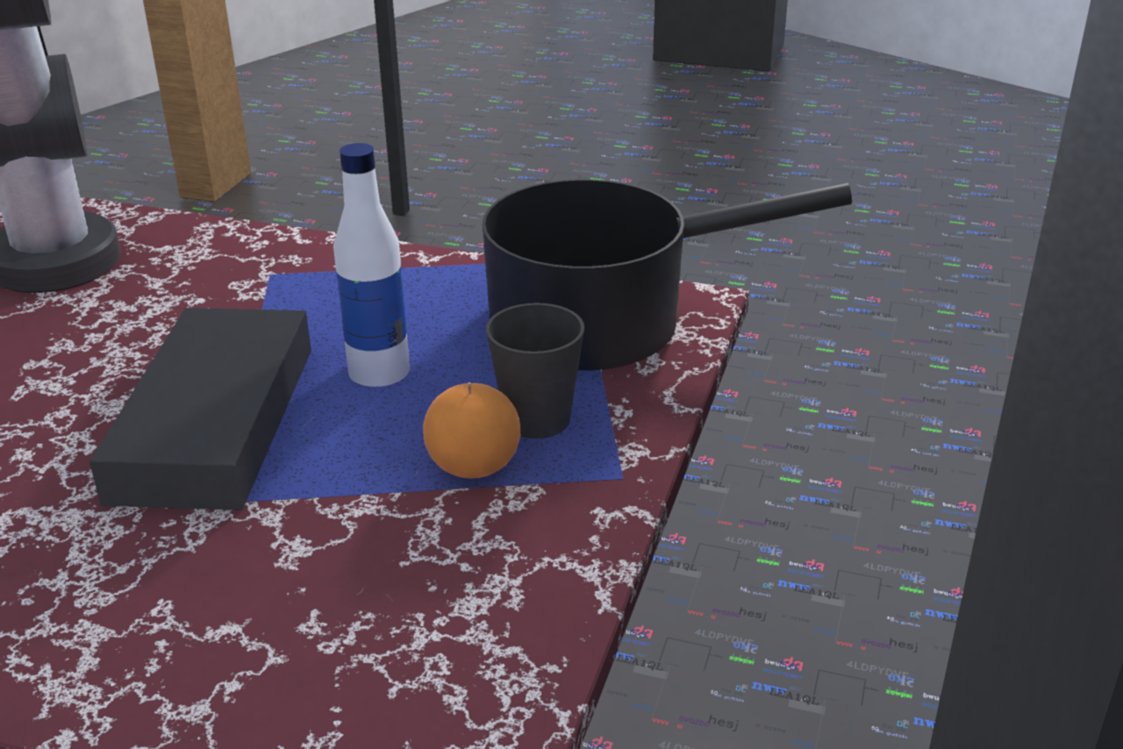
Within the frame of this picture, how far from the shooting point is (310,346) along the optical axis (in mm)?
1277

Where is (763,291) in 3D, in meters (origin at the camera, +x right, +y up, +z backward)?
(0.457, 0.188, -2.888)

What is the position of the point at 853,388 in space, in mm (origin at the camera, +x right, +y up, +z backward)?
(583, -27, -2553)

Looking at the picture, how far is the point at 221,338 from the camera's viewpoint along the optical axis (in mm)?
1214

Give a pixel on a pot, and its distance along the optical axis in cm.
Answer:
(611, 234), 137.5 cm

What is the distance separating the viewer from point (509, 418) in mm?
1076

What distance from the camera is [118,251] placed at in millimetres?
1449

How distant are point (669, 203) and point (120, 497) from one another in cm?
60.0

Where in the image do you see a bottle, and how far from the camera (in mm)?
(369,277), 1164 mm

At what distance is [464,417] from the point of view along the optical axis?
1060mm

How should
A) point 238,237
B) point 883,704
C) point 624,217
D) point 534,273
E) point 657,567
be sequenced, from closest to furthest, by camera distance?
point 534,273
point 624,217
point 238,237
point 883,704
point 657,567

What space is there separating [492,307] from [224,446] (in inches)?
12.91

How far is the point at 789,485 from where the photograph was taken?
7.510ft

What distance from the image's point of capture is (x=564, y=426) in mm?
1161

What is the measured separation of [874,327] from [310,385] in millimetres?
1778

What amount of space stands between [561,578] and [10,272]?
75.5cm

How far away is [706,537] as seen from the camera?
2.171 metres

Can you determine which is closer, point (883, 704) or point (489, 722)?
point (489, 722)

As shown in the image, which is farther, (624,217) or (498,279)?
(624,217)
